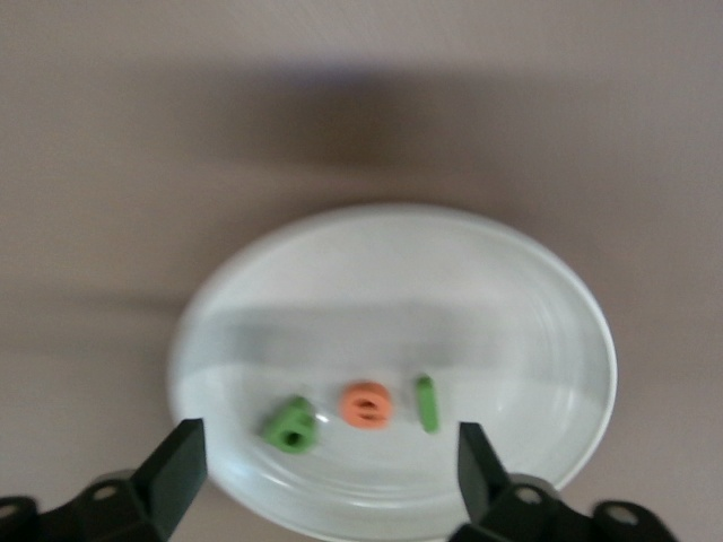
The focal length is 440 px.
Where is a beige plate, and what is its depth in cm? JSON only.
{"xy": [397, 361], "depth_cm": 21.2}
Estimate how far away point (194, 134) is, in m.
0.168
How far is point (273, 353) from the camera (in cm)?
20.9
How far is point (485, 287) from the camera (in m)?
0.192
